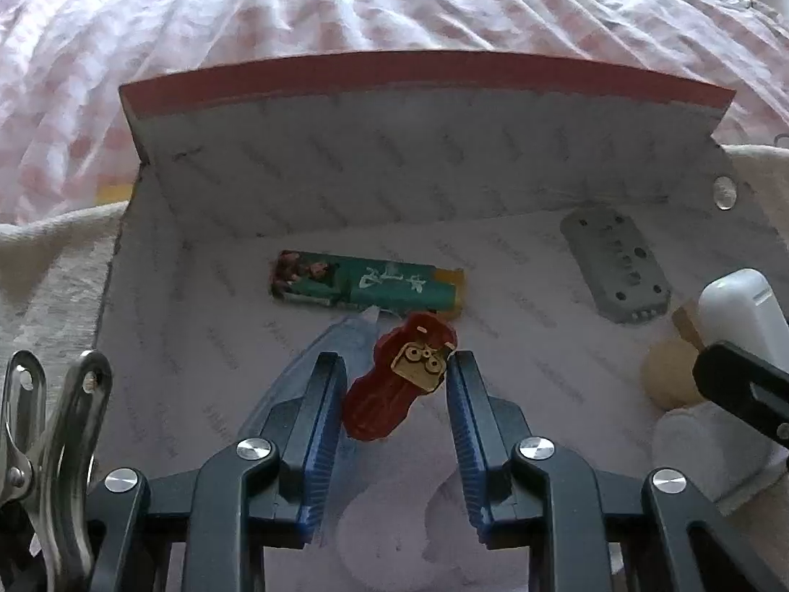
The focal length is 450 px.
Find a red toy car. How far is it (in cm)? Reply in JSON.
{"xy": [398, 383], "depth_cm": 11.9}
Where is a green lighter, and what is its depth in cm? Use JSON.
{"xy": [365, 282], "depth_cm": 18.0}
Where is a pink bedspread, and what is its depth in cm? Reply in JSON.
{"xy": [326, 3], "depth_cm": 33.1}
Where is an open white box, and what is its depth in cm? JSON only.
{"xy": [420, 148], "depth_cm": 18.1}
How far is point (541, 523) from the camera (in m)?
0.064
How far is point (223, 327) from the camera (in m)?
0.174
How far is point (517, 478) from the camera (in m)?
0.075
